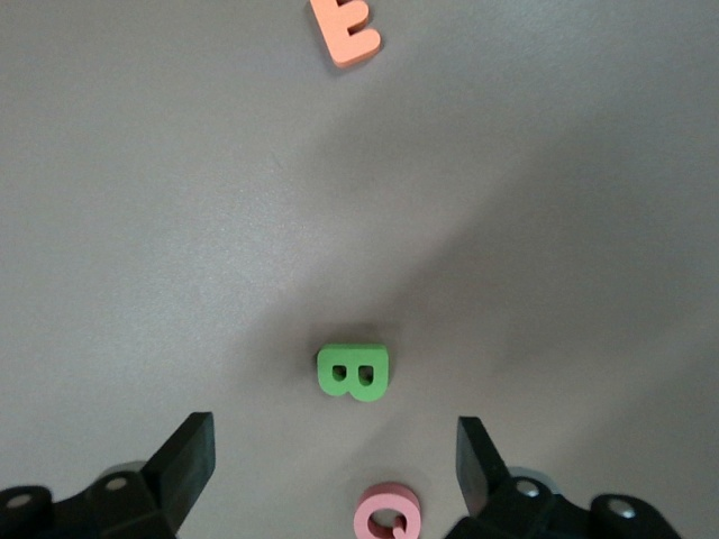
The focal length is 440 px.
Tell me how far into the scene pixel x=280, y=26 sits, measured from the camera.

~0.176 m

How far from the camera would you say pixel x=144, y=375 is?

~0.203 m

Next, the distance between pixel x=280, y=26 and pixel x=349, y=297.

~0.116 m

How distant is pixel x=249, y=244 from pixel x=19, y=240?

~0.105 m

Please report the distance between the lens and pixel x=349, y=297.

~0.194 m

How far away does pixel x=538, y=113 sit from the point where this was shot?

~0.179 m

